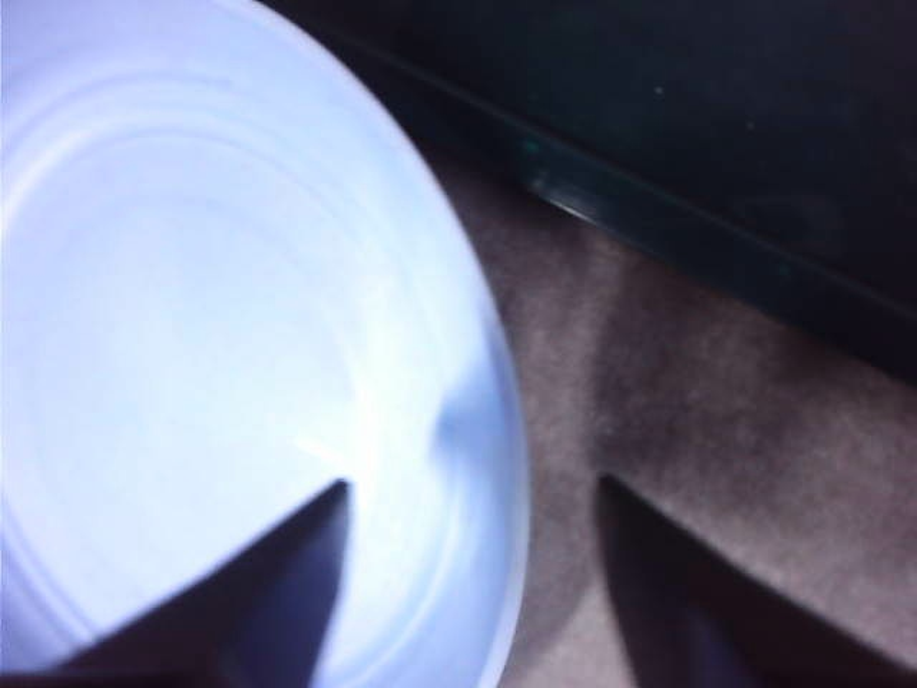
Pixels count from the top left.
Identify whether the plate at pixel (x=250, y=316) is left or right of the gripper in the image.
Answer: For alignment with the plate at pixel (x=250, y=316), the direction of travel is left.
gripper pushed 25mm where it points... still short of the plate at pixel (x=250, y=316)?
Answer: Yes
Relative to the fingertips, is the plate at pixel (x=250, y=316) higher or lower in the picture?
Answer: In the picture, the plate at pixel (x=250, y=316) appears higher than the fingertips.
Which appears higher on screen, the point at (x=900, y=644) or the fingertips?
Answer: The fingertips are higher in the shot.
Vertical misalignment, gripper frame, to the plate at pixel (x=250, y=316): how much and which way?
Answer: Viewed through the wrist-mounted camera, the plate at pixel (x=250, y=316) is displaced vertically from the gripper's boresight by 23mm up.
